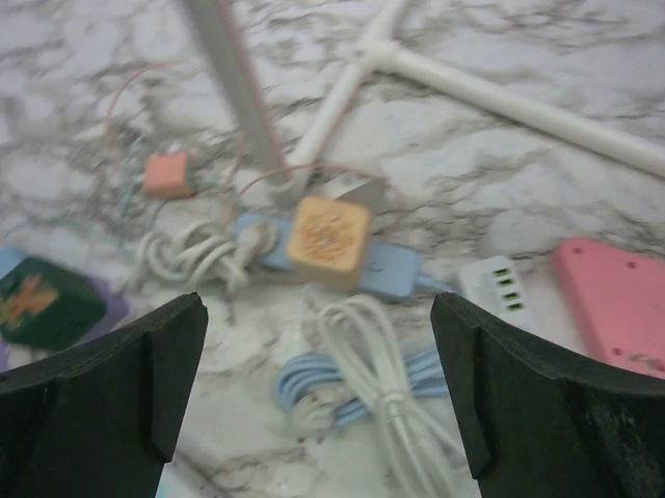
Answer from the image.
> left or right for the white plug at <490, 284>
right
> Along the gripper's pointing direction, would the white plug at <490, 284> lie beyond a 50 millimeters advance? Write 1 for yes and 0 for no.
1
